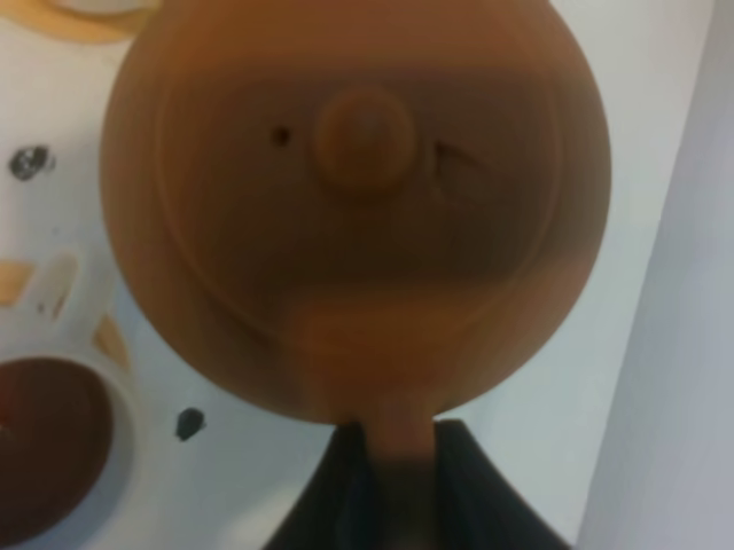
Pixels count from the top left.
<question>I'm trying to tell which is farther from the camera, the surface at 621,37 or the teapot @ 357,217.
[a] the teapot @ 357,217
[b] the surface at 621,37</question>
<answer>b</answer>
